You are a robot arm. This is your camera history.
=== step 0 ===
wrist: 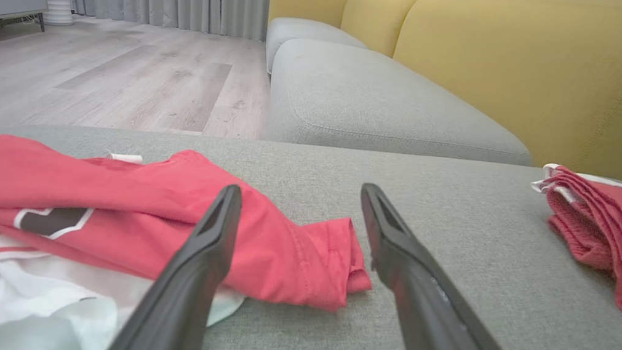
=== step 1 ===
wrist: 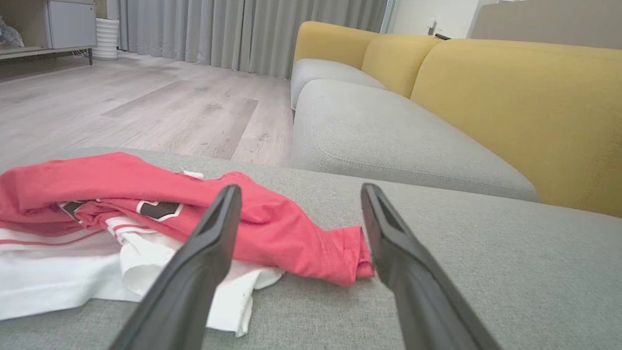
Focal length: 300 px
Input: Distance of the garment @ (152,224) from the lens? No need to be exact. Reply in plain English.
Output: Looks like 215 mm.
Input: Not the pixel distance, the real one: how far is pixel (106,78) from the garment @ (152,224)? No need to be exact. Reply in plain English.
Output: They're about 2458 mm apart.
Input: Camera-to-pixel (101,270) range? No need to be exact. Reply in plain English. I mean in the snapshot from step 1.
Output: Looks like 195 mm.
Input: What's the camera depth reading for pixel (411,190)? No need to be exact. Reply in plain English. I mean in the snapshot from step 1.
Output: I'd say 443 mm.
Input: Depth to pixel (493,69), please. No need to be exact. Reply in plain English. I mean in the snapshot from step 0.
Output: I'd estimate 884 mm.
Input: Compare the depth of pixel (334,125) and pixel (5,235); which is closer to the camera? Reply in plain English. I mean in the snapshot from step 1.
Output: Pixel (5,235) is nearer.
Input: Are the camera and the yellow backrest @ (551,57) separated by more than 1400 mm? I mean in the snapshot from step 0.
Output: no
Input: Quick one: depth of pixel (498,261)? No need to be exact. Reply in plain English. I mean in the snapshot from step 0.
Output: It's roughly 237 mm from the lens.
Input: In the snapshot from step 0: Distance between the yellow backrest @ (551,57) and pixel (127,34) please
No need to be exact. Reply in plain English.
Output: They're about 2913 mm apart.
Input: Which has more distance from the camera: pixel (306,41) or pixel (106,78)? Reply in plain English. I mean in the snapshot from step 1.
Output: Probably pixel (306,41).
